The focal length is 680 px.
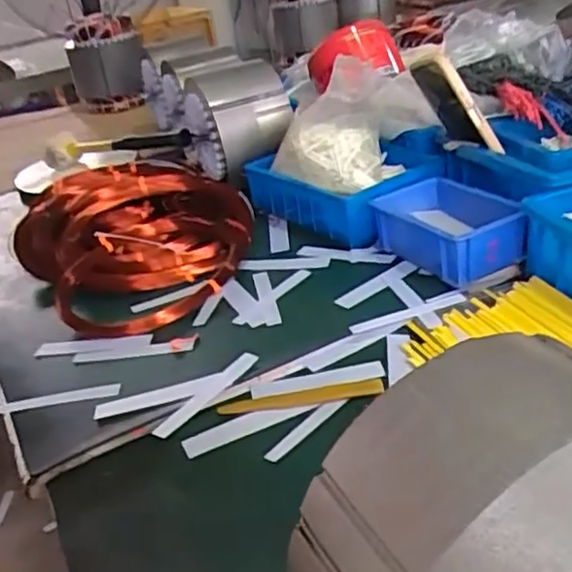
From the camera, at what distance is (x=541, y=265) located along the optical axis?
0.613m

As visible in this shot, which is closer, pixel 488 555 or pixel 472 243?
pixel 488 555

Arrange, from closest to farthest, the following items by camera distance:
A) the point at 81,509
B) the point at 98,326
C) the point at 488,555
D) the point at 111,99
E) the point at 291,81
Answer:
1. the point at 488,555
2. the point at 81,509
3. the point at 98,326
4. the point at 291,81
5. the point at 111,99

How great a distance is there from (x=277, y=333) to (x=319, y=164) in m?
0.249

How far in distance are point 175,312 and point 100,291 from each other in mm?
110

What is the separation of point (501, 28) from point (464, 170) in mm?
286

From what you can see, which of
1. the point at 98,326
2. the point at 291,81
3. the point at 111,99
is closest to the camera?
the point at 98,326

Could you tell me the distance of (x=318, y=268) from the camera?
72.0cm

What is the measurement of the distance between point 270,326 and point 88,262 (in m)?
0.252

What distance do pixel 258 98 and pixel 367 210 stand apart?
24.3cm

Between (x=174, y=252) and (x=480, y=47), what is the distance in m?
0.475

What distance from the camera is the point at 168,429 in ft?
1.686

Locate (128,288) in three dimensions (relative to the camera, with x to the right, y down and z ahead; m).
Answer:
(-0.171, 0.003, 0.744)

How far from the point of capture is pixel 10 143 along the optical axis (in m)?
1.404

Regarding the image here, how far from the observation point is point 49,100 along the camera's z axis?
1.773m

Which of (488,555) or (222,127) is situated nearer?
(488,555)

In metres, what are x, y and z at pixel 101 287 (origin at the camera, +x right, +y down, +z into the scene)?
(-0.200, 0.002, 0.743)

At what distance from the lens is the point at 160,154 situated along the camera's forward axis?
102.8 cm

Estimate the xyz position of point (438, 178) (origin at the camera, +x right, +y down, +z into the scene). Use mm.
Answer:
(167, -117, 743)

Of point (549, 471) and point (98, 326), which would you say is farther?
point (98, 326)

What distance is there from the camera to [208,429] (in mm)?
523

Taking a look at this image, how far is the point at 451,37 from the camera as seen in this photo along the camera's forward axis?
3.044 ft

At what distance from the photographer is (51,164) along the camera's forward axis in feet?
3.707
